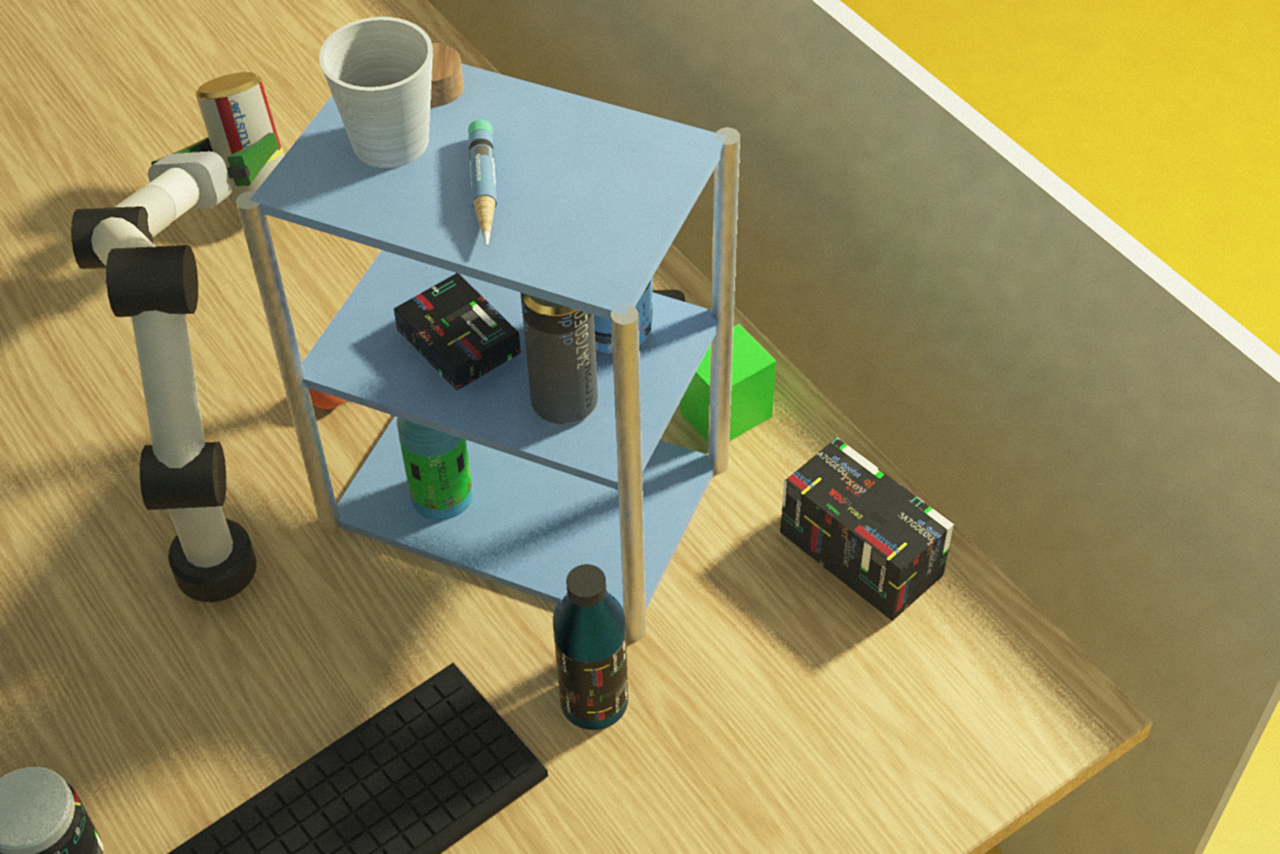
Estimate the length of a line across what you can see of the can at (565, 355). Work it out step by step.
Real size: about 5.1 cm
Endpoints: (527, 359), (595, 353)
Size in the image = sqrt((595 - 527)^2 + (359 - 353)^2) = 68 px
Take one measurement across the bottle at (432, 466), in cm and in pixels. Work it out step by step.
Real size: about 5.5 cm
Endpoints: (405, 471), (468, 460)
Size in the image = sqrt((468 - 405)^2 + (471 - 460)^2) = 64 px
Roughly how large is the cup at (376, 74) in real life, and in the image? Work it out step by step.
Real size: about 10.6 cm
Endpoints: (376, 17), (376, 166)
Size in the image = 166 - 17 = 149 px
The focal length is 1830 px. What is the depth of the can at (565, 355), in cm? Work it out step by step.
Distance = focal length * real size / size in the image = 1830 * 5.1 / 68 = 137.2 cm
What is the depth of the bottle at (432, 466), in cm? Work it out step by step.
Distance = focal length * real size / size in the image = 1830 * 5.5 / 64 = 157.3 cm
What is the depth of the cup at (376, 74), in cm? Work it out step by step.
Distance = focal length * real size / size in the image = 1830 * 10.6 / 149 = 130.2 cm
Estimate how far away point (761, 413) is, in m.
1.680
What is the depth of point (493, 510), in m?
1.622
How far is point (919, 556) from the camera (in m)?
1.507
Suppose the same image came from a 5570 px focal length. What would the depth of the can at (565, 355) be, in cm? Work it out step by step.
Distance = focal length * real size / size in the image = 5570 * 5.1 / 68 = 417.7 cm
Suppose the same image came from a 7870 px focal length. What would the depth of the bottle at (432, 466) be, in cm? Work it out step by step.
Distance = focal length * real size / size in the image = 7870 * 5.5 / 64 = 676.3 cm
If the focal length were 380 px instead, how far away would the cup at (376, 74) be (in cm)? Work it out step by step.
Distance = focal length * real size / size in the image = 380 * 10.6 / 149 = 27.0 cm
